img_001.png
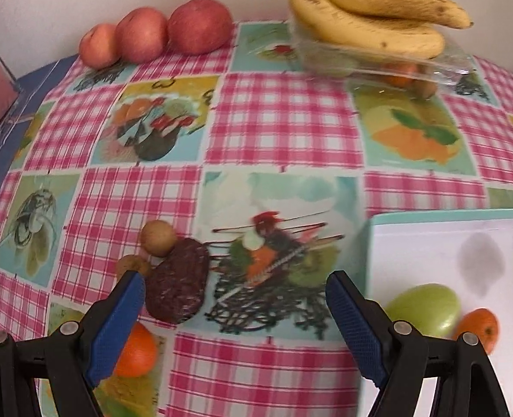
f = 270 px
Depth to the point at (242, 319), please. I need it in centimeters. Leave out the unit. 15.7
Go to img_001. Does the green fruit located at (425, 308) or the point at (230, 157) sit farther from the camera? point at (230, 157)
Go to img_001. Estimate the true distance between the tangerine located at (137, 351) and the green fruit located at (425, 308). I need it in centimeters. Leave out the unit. 16.1
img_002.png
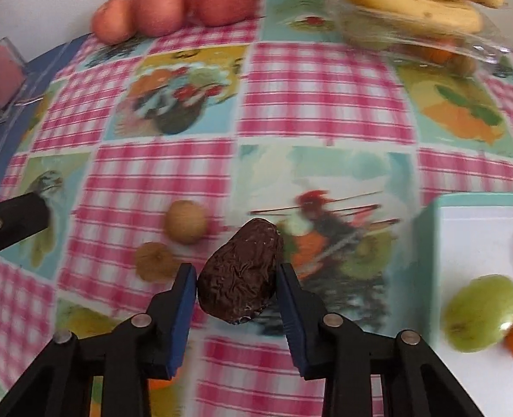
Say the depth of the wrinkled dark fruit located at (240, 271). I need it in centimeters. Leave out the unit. 11.4
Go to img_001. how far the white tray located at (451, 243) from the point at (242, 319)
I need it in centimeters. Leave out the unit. 15.9
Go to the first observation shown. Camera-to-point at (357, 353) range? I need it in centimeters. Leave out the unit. 8.0
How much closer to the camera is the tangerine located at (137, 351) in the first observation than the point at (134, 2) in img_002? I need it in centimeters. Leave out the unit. 8.7
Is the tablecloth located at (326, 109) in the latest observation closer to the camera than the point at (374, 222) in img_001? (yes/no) No.
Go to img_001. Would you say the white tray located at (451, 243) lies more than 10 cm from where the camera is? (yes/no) Yes.
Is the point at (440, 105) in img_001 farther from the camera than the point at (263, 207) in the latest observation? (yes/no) Yes.
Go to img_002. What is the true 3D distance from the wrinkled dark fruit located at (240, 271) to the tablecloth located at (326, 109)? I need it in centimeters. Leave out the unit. 12.4
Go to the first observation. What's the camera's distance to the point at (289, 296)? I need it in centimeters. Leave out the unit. 16.1
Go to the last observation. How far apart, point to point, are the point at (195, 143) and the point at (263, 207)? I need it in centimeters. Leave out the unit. 6.8
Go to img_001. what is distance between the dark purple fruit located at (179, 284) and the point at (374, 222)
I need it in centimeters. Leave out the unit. 11.9
